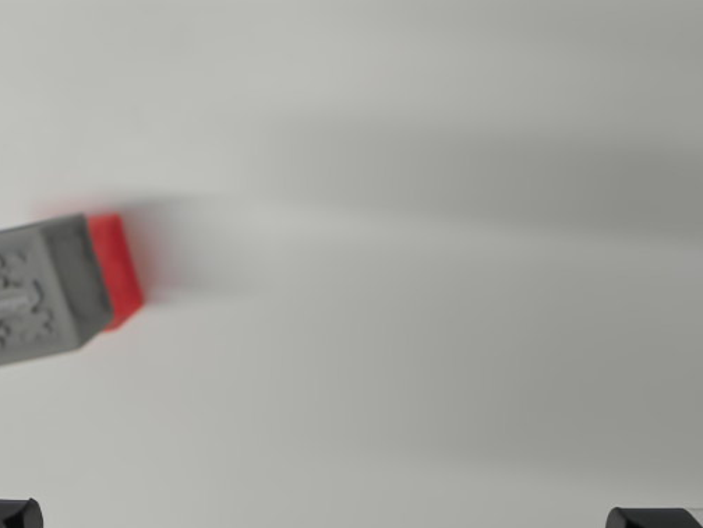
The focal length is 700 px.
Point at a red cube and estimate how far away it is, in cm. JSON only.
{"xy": [120, 267], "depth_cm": 38.3}
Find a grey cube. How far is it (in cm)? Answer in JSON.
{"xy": [11, 291], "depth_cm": 29.8}
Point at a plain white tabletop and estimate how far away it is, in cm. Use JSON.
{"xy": [438, 389], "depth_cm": 41.7}
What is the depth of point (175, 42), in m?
0.371
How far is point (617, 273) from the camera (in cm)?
39.7
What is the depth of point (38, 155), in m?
0.387
